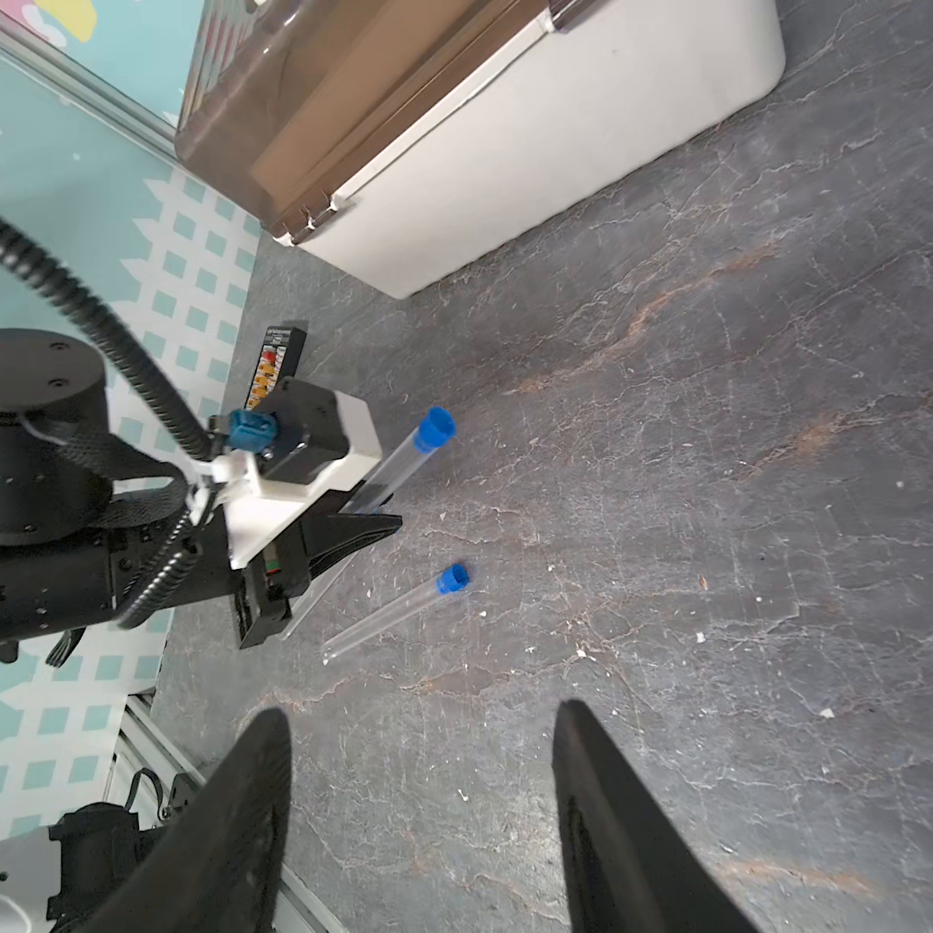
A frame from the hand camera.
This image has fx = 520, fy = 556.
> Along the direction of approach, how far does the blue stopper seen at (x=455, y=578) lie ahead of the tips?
22.5 centimeters
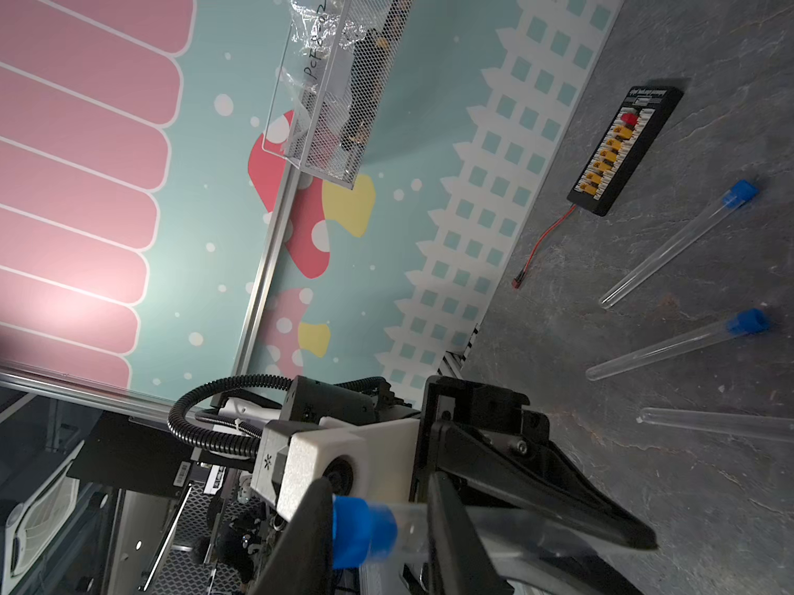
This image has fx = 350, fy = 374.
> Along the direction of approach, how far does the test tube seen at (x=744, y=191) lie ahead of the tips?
25.0 centimeters
